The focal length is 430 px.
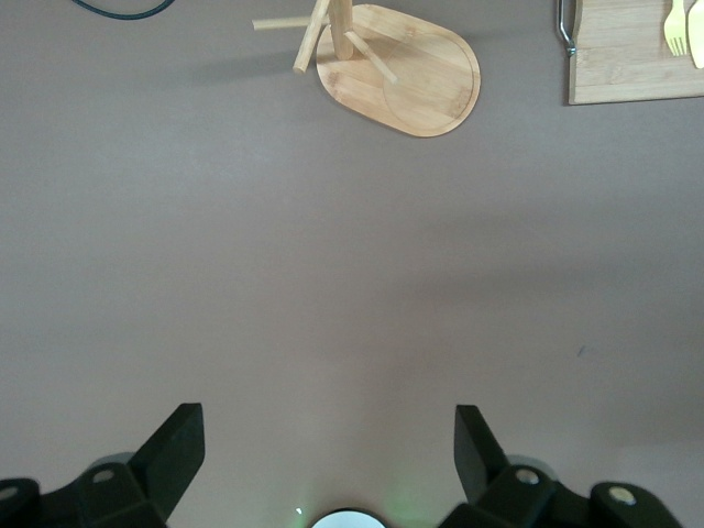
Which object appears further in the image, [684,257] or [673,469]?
[673,469]

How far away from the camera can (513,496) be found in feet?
0.320

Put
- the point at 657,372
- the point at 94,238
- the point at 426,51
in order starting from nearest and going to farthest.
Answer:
the point at 426,51
the point at 94,238
the point at 657,372

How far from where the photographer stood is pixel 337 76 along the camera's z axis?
55.6 centimetres

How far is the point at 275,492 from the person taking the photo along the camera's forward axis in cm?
69.9

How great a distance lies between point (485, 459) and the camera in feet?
0.379

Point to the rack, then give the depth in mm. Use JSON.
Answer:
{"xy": [413, 77], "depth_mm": 556}

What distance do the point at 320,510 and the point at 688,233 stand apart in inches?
28.06

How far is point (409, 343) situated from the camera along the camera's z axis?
64.5 centimetres

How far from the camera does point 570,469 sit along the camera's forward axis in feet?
2.274

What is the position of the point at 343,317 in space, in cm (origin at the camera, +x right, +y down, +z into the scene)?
(-1.7, 7.2, 63.5)

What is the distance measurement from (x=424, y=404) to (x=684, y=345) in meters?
0.409

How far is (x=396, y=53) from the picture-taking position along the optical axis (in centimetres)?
55.0

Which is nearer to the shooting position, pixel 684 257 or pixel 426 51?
pixel 426 51

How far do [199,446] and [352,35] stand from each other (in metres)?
0.429

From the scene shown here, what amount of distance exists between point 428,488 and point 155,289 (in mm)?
536

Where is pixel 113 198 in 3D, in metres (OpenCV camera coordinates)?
(-0.340, -0.099, 0.595)

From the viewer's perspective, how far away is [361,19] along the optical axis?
542 mm
